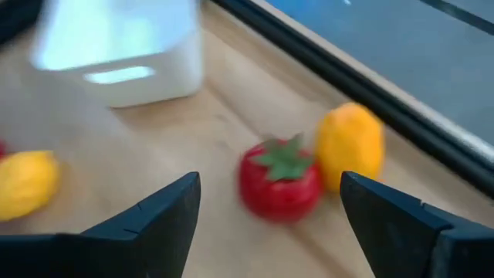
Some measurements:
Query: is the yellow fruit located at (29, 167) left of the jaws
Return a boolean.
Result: true
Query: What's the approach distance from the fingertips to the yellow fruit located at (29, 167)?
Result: About 4.4 in along the axis.
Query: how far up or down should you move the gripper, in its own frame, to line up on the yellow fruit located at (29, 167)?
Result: It's 2.0 in down in the gripper's frame.
